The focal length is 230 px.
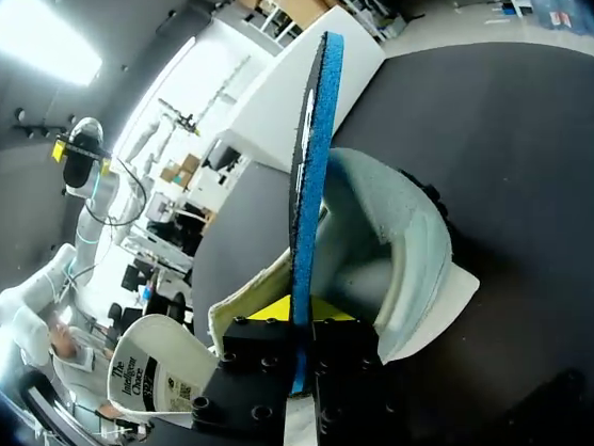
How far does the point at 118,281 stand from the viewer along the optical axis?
3783mm

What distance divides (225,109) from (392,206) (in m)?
4.263

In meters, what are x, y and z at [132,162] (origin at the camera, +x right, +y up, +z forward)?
(-1.064, 0.379, 1.140)

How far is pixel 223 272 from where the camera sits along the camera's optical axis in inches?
17.20

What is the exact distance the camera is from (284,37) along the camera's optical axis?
142.70 inches

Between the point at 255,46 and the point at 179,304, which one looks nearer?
the point at 179,304

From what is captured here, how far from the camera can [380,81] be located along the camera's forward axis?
0.312m

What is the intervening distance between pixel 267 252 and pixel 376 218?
265mm

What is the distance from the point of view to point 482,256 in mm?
113

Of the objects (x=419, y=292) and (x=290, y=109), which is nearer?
(x=419, y=292)

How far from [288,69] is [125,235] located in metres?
1.969

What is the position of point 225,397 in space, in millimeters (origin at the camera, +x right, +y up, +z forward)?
(-22, -53, 51)

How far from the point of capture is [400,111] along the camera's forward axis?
242 millimetres

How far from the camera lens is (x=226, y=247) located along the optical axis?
491 millimetres

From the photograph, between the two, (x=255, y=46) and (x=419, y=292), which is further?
(x=255, y=46)

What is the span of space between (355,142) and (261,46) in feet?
16.319

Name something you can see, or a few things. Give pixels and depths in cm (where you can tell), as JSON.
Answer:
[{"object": "shoe", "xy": [407, 254]}, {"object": "blue-edged insole", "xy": [306, 178], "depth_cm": 7.4}]

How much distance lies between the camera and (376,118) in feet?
0.901
